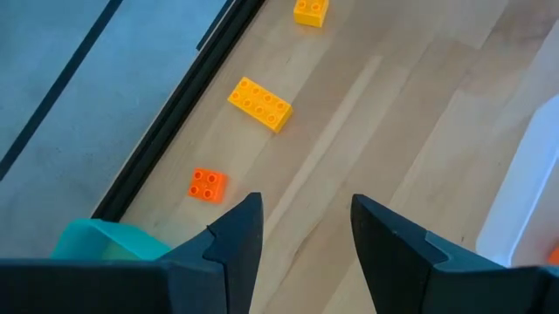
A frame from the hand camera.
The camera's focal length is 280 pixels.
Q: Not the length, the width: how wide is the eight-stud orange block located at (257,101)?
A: roughly 3.1 centimetres
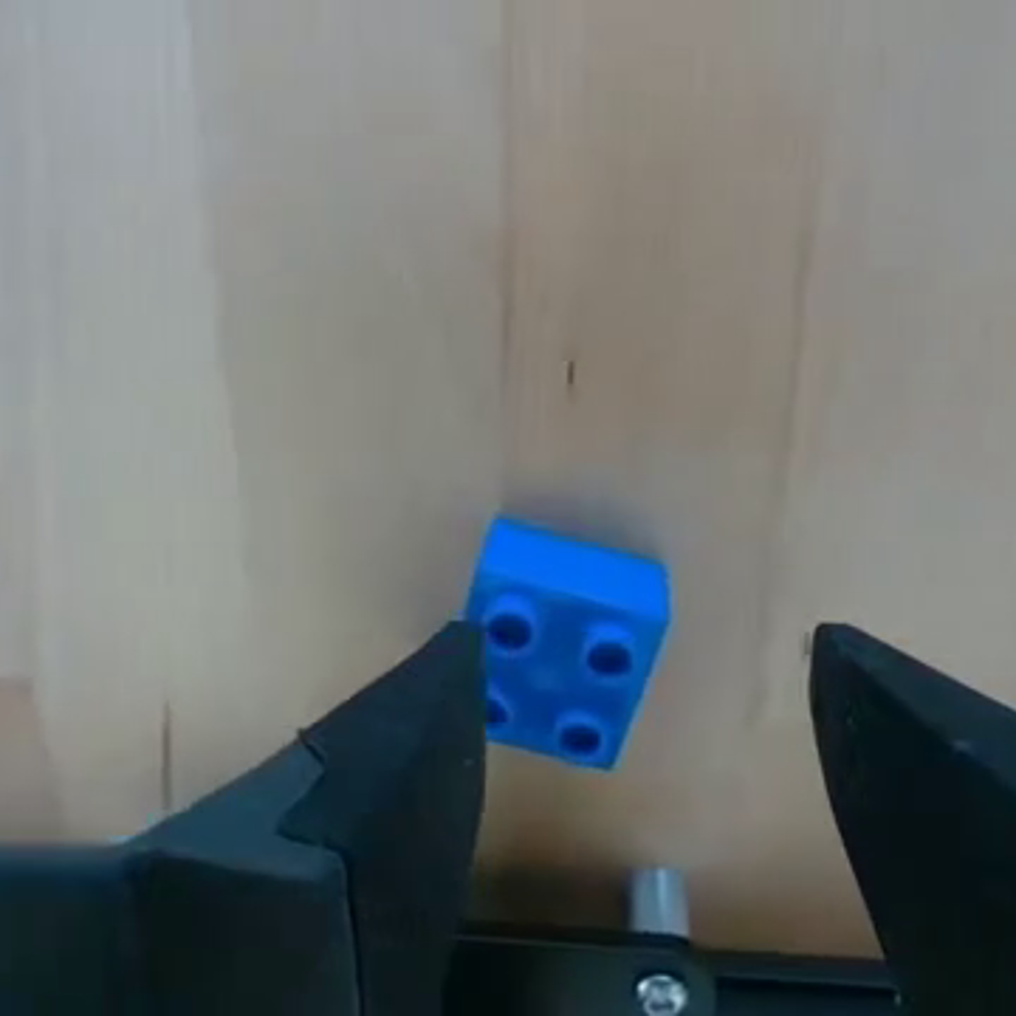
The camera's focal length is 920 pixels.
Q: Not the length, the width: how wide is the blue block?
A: roughly 2.8 centimetres
